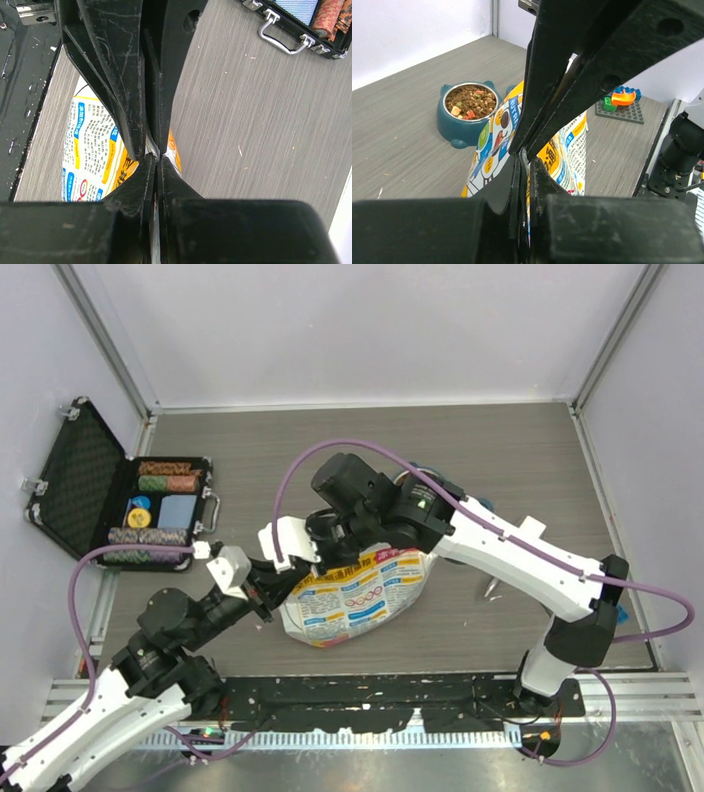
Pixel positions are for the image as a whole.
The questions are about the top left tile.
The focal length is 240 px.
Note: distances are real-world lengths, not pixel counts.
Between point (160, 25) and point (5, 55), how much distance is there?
1.142 ft

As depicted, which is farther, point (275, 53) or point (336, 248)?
point (336, 248)

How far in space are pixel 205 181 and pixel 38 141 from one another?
309mm

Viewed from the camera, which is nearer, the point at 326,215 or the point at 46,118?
the point at 46,118

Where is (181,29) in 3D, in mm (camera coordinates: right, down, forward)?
(2, -41, 94)

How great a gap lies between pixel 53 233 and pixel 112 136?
19.4 centimetres

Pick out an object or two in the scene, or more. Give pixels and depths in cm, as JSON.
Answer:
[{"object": "bag", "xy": [91, 148], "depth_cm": 23.2}, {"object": "case", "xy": [311, 22], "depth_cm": 49.0}]

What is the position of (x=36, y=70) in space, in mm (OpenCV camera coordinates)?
(-213, -94, 348)

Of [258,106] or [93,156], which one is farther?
[258,106]

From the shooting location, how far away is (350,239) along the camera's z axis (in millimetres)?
596

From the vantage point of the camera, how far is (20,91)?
344 mm

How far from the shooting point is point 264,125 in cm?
50.9

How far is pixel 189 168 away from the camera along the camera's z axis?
1.510ft

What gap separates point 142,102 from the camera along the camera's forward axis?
109mm

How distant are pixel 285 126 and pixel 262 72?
0.430 feet

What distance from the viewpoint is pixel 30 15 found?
0.366ft

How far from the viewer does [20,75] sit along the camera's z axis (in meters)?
0.341

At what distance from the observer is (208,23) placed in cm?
43.9
